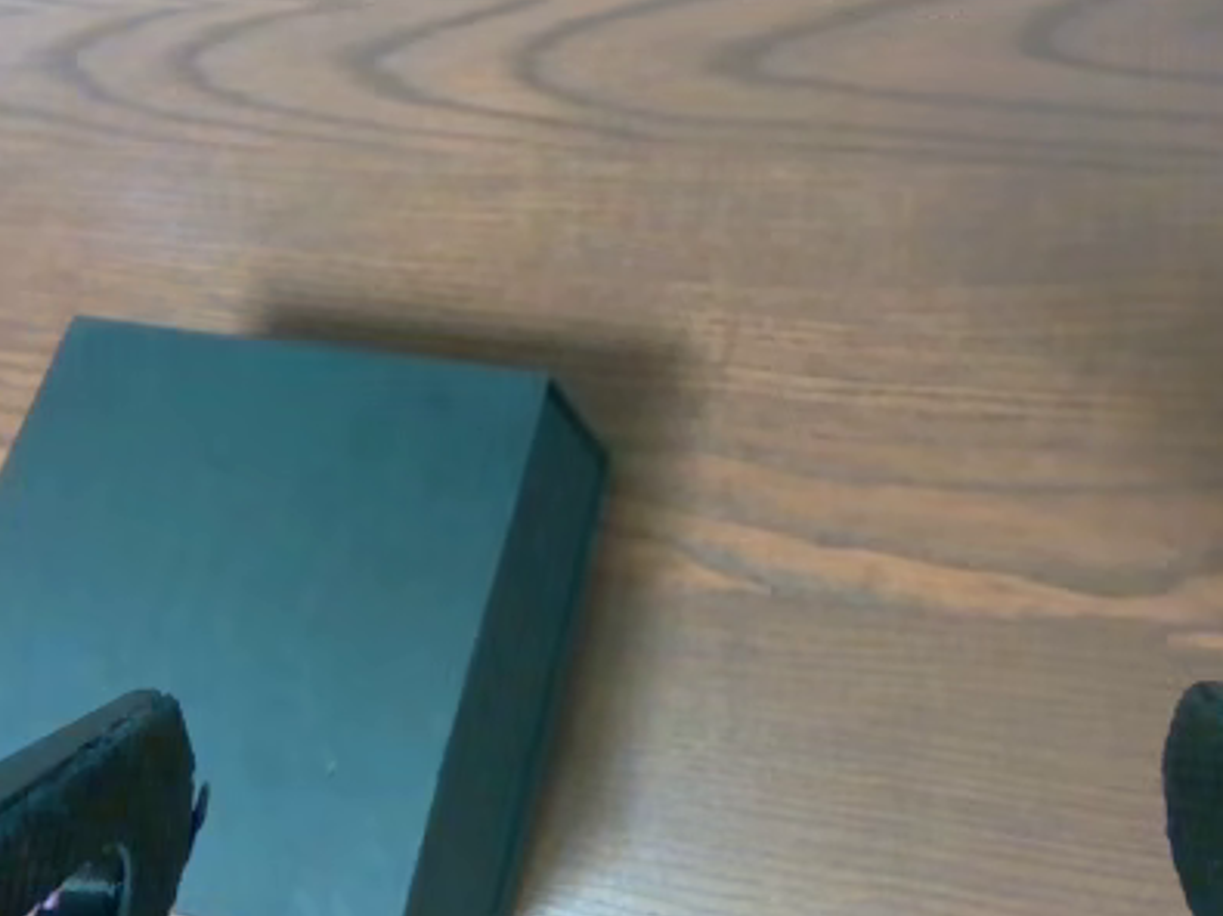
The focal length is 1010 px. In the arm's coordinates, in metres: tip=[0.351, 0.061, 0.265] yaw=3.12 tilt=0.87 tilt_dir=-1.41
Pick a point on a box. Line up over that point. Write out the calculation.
Box: pixel (289, 515)
Going straight down, the gripper lands at: (838, 829)
Error right in the image: about -0.168 m
Error up in the image: about 0.093 m
Image right, in the arm's axes = (cos(yaw), sin(yaw)) = (cos(3.12), sin(3.12)) = (-1.000, 0.022)
Image up, in the arm's axes = (-sin(yaw), cos(yaw)) = (-0.022, -1.000)
Move = error right * image right + error up * image up = -0.168 * (-1.000, 0.022) + 0.093 * (-0.022, -1.000) = (0.166, -0.097) m
New position = tip + move = (0.351, 0.061) + (0.166, -0.097) = (0.517, -0.036) m
Distance to move = sqrt(0.166^2 + (-0.097)^2) = 0.192 m
Lined up before the move (within 0.02 m)? 0.192 >= 0.02, so no
